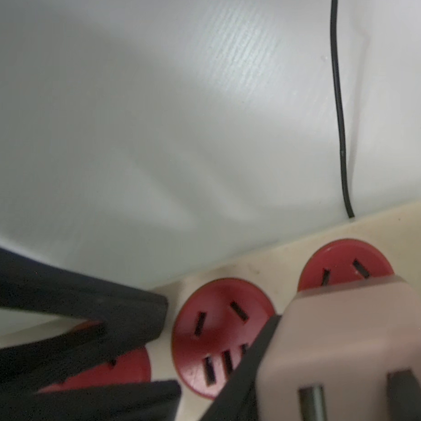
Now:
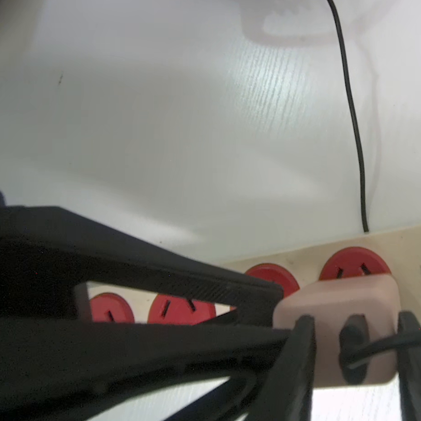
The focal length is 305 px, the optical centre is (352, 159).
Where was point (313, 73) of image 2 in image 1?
[329, 107]
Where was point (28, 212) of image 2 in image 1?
moved
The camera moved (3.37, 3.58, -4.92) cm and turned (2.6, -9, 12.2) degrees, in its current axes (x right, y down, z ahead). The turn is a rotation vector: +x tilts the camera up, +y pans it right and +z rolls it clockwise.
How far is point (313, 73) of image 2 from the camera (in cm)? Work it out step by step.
Same point in image 1: (329, 107)
Lens distortion: small, but non-square pixels can throw off triangulation
Estimated depth ≈ 19.9 cm
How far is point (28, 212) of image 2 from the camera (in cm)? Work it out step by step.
Same point in image 1: it moved, so can't triangulate
Estimated depth ≈ 8.1 cm
